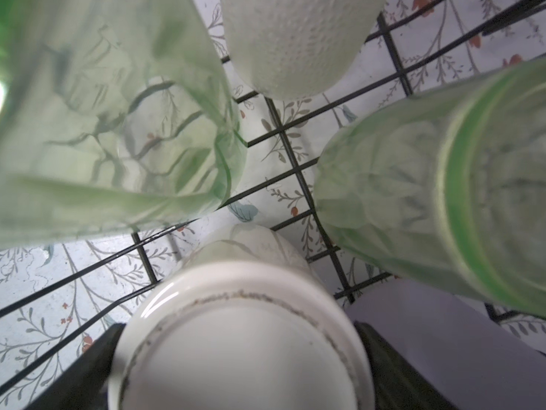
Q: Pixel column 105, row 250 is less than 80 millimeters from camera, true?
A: No.
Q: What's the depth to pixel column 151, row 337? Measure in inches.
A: Depth: 2.5 inches.
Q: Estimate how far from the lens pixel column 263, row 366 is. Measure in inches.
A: It's roughly 2.7 inches from the lens.
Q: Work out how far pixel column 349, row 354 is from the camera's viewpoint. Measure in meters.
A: That's 0.072 meters.
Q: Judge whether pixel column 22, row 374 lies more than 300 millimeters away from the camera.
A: No.
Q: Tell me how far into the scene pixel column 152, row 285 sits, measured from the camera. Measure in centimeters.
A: Estimated at 17.1 centimeters.
